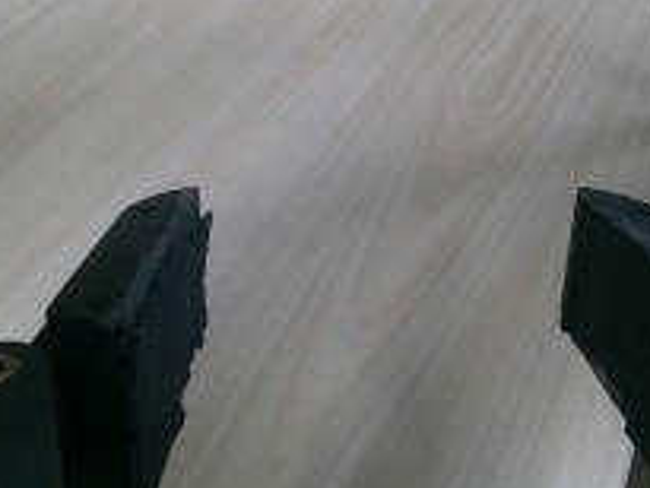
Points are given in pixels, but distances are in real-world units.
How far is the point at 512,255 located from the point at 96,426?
0.456ft

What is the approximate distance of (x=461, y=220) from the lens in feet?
0.643

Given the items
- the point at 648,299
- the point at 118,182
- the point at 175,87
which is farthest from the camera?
the point at 175,87

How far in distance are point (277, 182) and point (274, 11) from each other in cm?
8.3

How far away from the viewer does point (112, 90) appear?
0.219m

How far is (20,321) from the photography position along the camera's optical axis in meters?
0.169

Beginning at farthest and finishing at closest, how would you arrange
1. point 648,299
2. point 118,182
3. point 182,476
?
point 118,182, point 182,476, point 648,299

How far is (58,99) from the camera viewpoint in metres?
0.215

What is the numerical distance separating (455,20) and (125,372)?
0.216 meters

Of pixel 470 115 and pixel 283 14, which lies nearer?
pixel 470 115

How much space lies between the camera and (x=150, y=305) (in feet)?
0.249

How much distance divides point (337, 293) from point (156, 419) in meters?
0.102

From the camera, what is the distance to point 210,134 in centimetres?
21.0

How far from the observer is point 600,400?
0.546 ft

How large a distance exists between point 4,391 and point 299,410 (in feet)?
0.332

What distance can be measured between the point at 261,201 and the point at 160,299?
4.65 inches

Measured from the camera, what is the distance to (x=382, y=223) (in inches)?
7.63

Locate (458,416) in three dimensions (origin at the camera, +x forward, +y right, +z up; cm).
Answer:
(16.2, 3.1, -4.0)

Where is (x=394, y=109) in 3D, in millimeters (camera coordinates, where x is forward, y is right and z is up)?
(221, 23, 44)

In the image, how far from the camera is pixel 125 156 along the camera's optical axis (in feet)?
0.664

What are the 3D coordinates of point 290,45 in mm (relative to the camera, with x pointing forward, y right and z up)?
(237, -12, 69)

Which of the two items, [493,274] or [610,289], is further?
[493,274]

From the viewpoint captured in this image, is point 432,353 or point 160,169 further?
point 160,169
